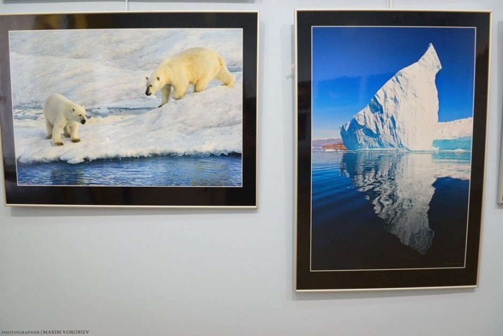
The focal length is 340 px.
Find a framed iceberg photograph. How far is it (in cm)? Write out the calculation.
Location: (389, 147)
Edge pixels: (382, 289), (397, 12)
Apparent span = √((397 - 382)² + (289 - 12)²) = 277 px
Actual span ≈ 90.0 cm
Distance from the camera = focal length × actual span / apparent span = 340 × 90.0 / 277 = 110.5 cm
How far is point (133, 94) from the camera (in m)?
1.094
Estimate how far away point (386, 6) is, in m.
1.100
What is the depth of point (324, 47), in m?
1.071
